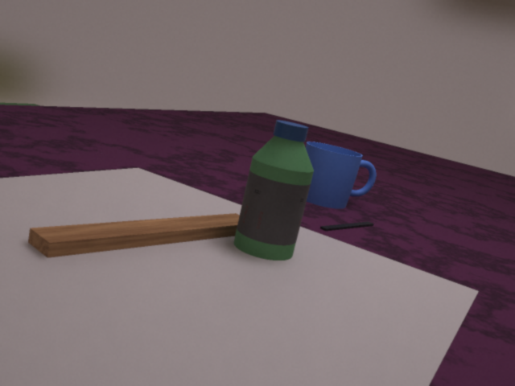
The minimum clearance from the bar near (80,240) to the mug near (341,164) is 207 mm.
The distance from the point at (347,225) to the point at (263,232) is 211 mm.
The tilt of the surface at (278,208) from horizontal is 90°.
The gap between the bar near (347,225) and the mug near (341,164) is 60 mm.
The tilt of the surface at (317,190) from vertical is 5°.
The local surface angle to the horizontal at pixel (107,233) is 2°.
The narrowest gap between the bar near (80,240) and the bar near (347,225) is 110 mm.
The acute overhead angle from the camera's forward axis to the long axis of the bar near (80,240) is 40°.
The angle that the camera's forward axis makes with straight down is 77°.
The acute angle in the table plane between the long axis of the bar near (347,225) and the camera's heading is 41°.
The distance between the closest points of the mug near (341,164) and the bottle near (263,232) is 220 mm.
